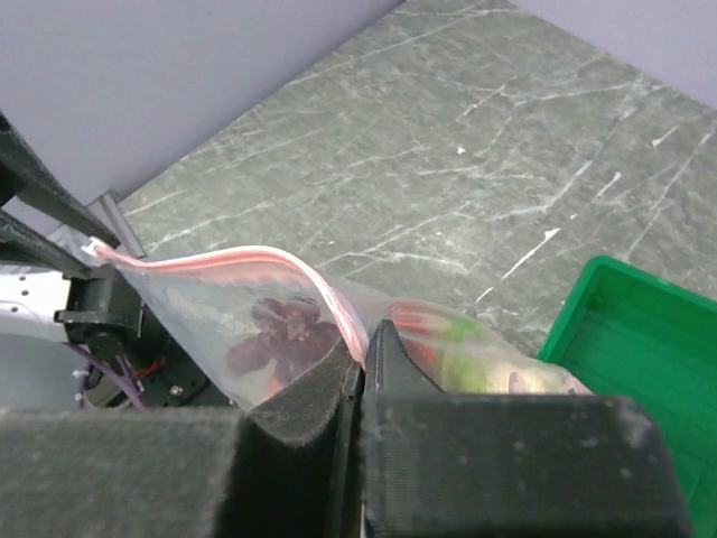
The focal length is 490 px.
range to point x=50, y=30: 23.8 inches
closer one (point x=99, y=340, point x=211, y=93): Point x=99, y=340
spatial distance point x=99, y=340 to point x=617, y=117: 27.2 inches
